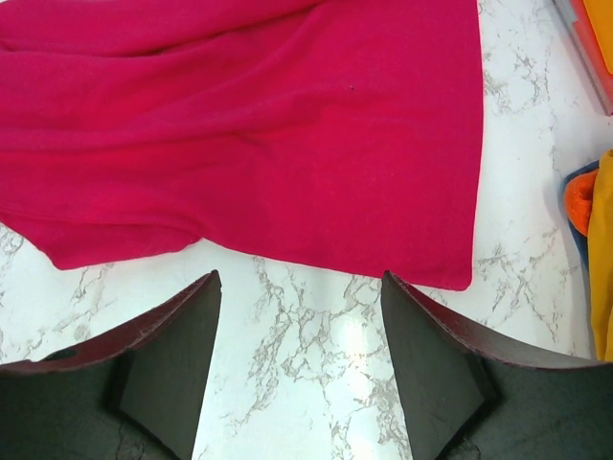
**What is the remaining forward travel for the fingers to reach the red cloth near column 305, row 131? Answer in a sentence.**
That'd be 185 mm.

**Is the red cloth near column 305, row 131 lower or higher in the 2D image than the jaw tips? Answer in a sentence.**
The red cloth near column 305, row 131 is higher in the 2D image.

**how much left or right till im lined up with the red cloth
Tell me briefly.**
4 mm right, more or less.

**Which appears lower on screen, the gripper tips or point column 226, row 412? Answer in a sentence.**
Point column 226, row 412 is lower in the shot.

